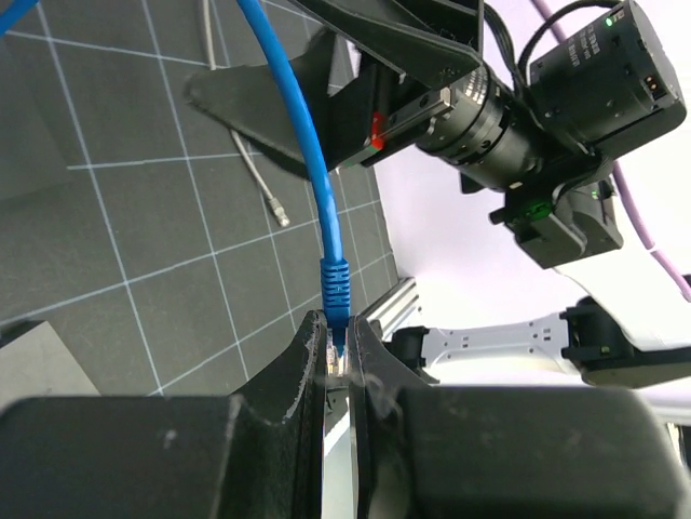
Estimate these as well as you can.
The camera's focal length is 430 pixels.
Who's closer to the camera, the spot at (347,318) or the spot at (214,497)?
spot at (214,497)
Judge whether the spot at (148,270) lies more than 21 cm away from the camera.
Yes
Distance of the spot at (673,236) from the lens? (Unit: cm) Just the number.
67.8
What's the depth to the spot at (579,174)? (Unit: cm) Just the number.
25.4
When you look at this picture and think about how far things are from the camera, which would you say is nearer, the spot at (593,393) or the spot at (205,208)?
spot at (593,393)
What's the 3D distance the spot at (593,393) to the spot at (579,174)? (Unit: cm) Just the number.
25.9
